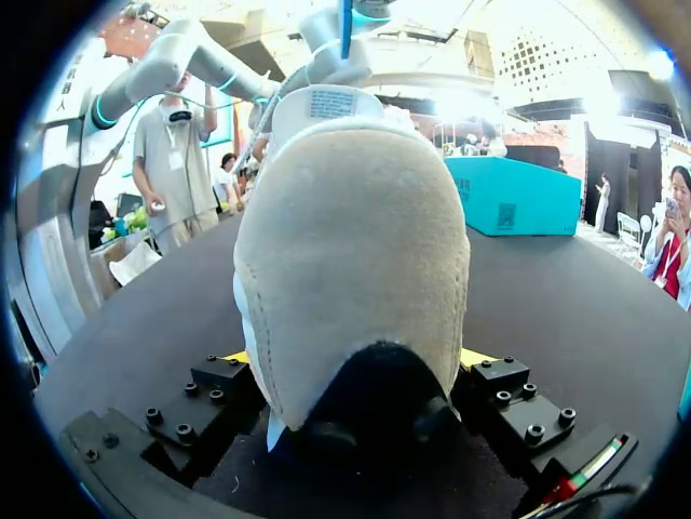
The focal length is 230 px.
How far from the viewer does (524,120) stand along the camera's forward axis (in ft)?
13.00

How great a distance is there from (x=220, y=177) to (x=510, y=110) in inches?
264.93

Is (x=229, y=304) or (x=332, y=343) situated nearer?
(x=332, y=343)

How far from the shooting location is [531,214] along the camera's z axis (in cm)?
33.8

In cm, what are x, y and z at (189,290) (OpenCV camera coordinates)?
(-21.2, 3.0, 22.1)

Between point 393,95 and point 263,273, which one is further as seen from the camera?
point 393,95

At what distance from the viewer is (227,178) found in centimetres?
270.1

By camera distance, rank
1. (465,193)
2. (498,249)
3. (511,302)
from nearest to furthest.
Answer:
(511,302) → (498,249) → (465,193)

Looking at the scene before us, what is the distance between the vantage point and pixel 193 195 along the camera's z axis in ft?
2.83

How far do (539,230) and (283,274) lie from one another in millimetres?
490

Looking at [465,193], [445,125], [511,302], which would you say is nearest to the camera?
[511,302]

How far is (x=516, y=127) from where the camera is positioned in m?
4.11

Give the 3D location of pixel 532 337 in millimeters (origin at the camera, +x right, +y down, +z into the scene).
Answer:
(131, 55, 131)

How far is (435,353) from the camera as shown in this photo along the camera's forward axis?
60mm

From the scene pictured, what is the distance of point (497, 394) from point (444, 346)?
0.092 ft

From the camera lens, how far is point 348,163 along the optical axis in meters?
0.05

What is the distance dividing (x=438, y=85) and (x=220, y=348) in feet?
21.75

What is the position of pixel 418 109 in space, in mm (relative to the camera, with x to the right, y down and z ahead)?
(1490, -4067, 4778)

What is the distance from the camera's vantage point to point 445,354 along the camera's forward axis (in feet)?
0.20

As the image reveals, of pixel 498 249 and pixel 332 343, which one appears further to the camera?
pixel 498 249

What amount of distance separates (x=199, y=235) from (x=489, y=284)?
24.92 inches

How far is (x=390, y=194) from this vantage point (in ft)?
0.17

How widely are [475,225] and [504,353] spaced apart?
1.057 feet
